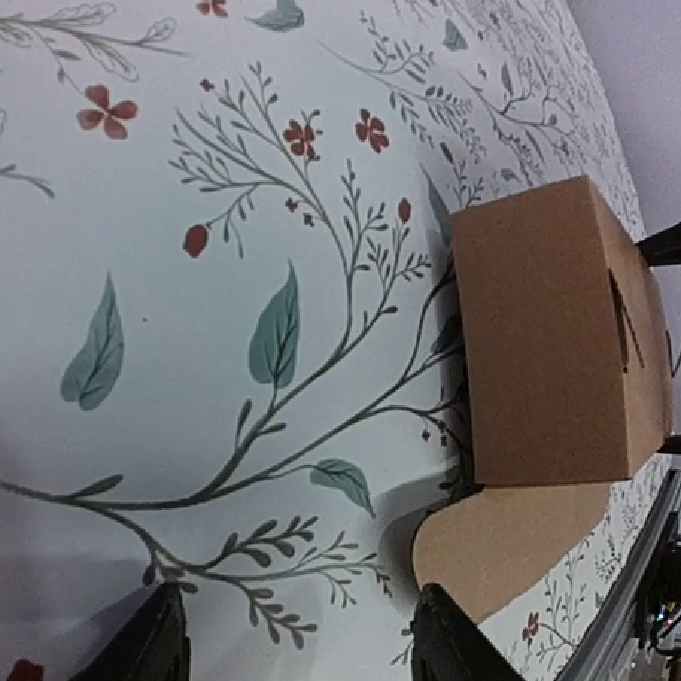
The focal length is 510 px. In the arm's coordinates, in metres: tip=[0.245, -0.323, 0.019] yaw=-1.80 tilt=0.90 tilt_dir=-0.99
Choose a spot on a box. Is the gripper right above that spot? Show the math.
Box: pixel (562, 312)
Where the gripper would land: (243, 589)
Offset right in the picture ~ 0.079 m
Offset up in the picture ~ 0.070 m
Picture right, in the arm's axes = (cos(yaw), sin(yaw)) = (cos(-1.80), sin(-1.80)) = (-0.227, -0.974)
Picture up, in the arm's axes = (-sin(yaw), cos(yaw)) = (0.974, -0.227)
Move = offset right * picture right + offset up * picture up = 0.079 * (-0.227, -0.974) + 0.070 * (0.974, -0.227) = (0.050, -0.093) m
Target = tip + move = (0.245, -0.323) + (0.050, -0.093) = (0.295, -0.416) m
Distance to move = sqrt(0.050**2 + (-0.093)**2) = 0.106 m
Lined up (within 0.02 m)? 0.106 >= 0.02, so no
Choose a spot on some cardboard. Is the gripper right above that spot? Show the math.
Cardboard: pixel (489, 544)
Where the gripper would land: (243, 589)
Offset right in the picture ~ 0.092 m
Offset up in the picture ~ -0.003 m
Picture right, in the arm's axes = (cos(yaw), sin(yaw)) = (cos(-1.80), sin(-1.80)) = (-0.227, -0.974)
Picture up, in the arm's axes = (-sin(yaw), cos(yaw)) = (0.974, -0.227)
Move = offset right * picture right + offset up * picture up = 0.092 * (-0.227, -0.974) + (-0.003) * (0.974, -0.227) = (-0.024, -0.089) m
Target = tip + move = (0.245, -0.323) + (-0.024, -0.089) = (0.221, -0.412) m
Distance to move = sqrt((-0.024)**2 + (-0.089)**2) = 0.092 m
Lined up (within 0.02 m)? 0.092 >= 0.02, so no
